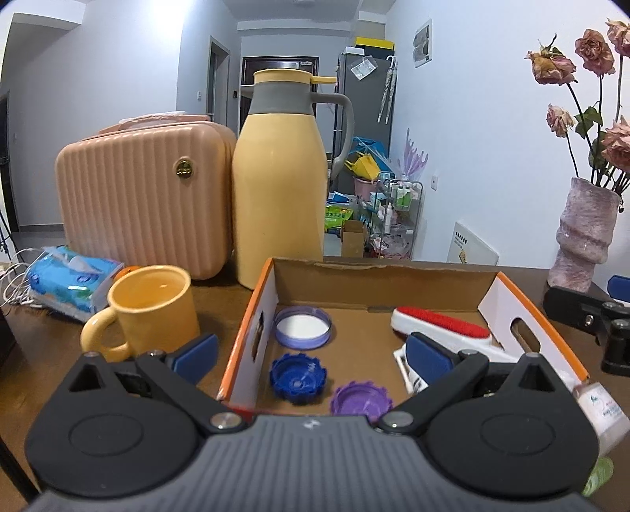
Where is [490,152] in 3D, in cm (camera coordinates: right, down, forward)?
(80.1, -49.9, 109.0)

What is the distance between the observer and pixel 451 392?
7.0 centimetres

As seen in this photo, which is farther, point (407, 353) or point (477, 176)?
point (477, 176)

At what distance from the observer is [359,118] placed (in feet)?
8.703

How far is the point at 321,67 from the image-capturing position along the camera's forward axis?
3.809 m

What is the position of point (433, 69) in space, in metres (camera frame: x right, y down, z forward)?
(0.824, -1.319, 1.576)

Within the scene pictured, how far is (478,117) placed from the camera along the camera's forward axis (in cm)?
114.7

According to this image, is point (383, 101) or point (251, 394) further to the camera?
point (383, 101)

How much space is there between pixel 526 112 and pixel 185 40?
2.734 meters

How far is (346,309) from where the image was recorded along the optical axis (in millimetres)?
398

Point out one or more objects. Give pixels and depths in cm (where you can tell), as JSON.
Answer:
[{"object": "grey handle", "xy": [348, 126], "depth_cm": 38.5}, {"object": "pink ribbed hard case", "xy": [144, 197], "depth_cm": 36.0}, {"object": "brown wooden table", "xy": [221, 303], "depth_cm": 39.7}, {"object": "yellow ceramic mug", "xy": [152, 307]}, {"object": "dark blue plastic bottle cap", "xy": [297, 378], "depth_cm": 26.6}, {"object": "purple plastic bottle cap", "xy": [360, 401], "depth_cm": 24.5}]

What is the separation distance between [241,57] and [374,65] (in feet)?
8.297

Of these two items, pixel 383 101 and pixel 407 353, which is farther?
pixel 383 101

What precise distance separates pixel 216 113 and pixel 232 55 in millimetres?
995

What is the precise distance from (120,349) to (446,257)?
1617 mm

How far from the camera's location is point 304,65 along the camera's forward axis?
3.803 m

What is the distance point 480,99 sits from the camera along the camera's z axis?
3.613 feet

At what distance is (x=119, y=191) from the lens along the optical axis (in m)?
0.352
